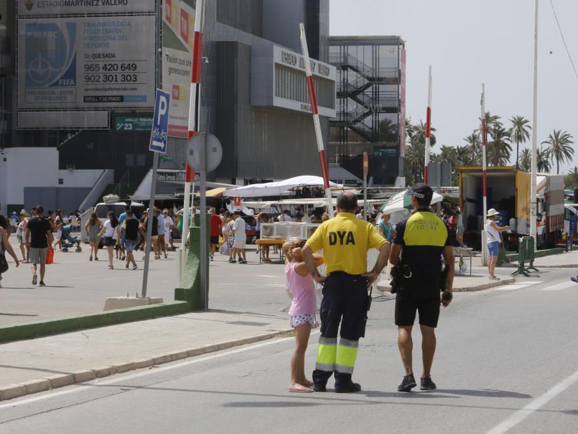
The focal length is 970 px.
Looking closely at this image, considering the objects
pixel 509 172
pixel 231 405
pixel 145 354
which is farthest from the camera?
pixel 509 172

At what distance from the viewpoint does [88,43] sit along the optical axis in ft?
219

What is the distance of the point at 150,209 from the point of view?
15.2 metres

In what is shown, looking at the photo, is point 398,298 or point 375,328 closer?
point 398,298

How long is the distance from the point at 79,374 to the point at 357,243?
321 centimetres

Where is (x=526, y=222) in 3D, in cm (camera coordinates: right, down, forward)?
(867, 19, 3558)

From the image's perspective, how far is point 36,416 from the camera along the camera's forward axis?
7.86 metres

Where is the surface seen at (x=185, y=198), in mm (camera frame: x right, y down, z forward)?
(-1705, -300, 16048)

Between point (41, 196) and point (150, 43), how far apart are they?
44.5ft

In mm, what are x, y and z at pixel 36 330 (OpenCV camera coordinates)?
(-3157, 1420, 12128)

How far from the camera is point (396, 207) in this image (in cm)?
2751

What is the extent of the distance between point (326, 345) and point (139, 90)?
60143 millimetres

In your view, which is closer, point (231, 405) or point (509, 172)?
point (231, 405)

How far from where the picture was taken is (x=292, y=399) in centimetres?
835

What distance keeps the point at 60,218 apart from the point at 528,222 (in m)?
22.0

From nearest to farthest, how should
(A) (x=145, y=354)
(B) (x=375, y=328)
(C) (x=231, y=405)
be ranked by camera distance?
(C) (x=231, y=405), (A) (x=145, y=354), (B) (x=375, y=328)

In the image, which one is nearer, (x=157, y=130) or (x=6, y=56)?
(x=157, y=130)

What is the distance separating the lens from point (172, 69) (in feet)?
216

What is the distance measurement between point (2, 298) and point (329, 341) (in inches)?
428

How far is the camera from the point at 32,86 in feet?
223

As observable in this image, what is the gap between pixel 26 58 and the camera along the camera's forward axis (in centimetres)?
6771

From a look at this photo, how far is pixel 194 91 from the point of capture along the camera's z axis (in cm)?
1578

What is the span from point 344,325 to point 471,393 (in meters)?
1.25
